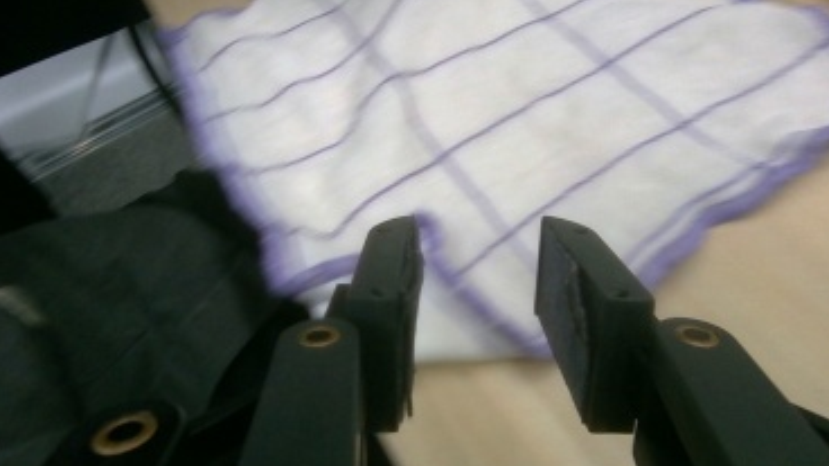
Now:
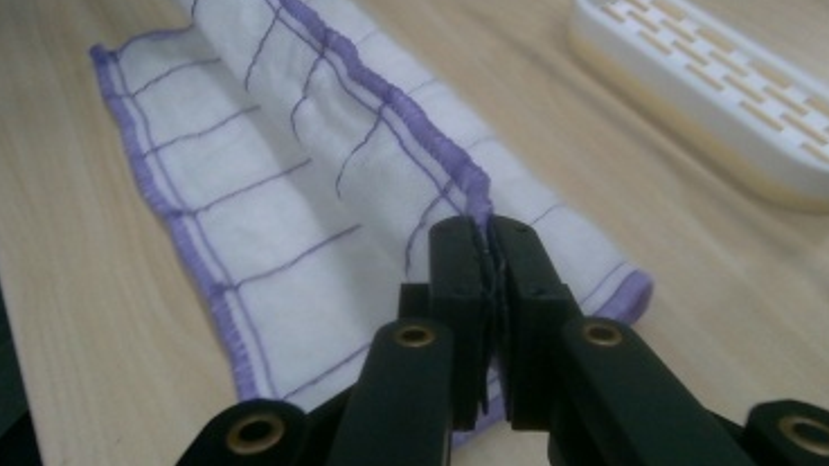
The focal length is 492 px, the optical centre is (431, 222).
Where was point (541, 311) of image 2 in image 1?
on the gripper
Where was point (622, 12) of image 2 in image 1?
out of view
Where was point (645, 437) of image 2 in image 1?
on the gripper
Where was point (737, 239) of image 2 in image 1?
out of view
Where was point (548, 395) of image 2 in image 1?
on the gripper
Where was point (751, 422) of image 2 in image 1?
on the gripper
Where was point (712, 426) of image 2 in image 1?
on the gripper
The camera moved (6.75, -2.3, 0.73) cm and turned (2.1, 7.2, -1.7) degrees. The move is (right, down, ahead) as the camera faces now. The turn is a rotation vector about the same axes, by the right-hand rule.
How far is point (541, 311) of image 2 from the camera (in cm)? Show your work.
Same point in image 1: it moves with the camera, so can't triangulate
Estimated depth ≈ 7.5 cm
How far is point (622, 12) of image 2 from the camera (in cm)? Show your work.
Same point in image 1: out of view, so can't triangulate
Estimated depth ≈ 26.2 cm
